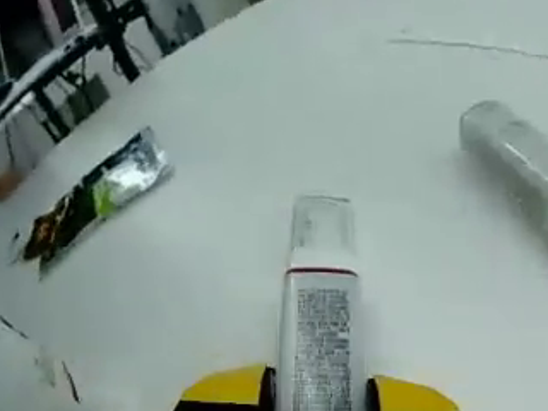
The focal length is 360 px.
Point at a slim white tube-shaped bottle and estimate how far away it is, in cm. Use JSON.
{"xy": [321, 363], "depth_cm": 10.2}
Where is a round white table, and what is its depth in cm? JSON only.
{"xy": [442, 89], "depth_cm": 25.5}
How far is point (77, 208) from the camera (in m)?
0.289
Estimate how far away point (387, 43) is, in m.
0.346
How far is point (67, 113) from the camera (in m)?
1.369
